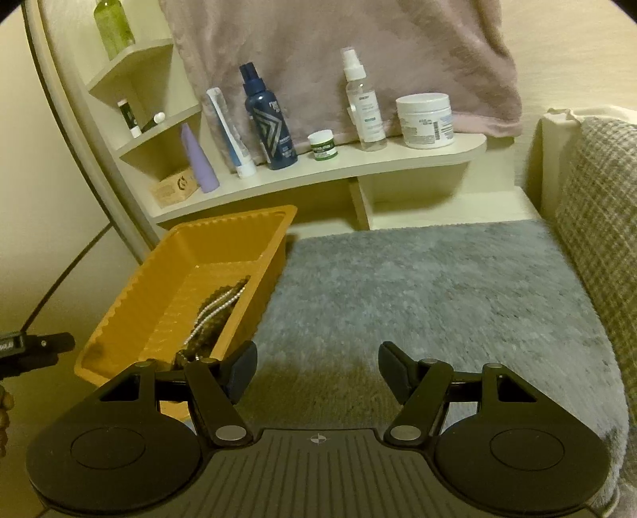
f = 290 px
Along the optical axis, the spot at pixel (240, 237) lies beyond the spot at pixel (550, 396) by 23.3cm.
Seen from the camera, the spot at pixel (208, 288) lies at a depth of 39.0cm.
The spot at pixel (329, 40) is at a depth of 28.3cm.
Measured from the camera, the spot at pixel (380, 330) is 26.3cm away.
Of the pair the spot at pixel (510, 319) and the spot at pixel (329, 133), the one farther out is the spot at pixel (329, 133).
From the spot at pixel (208, 288) to the spot at pixel (550, 396) it is 40.7cm.
Between the spot at pixel (240, 237) and the spot at pixel (380, 330), the distance is 22.9cm.
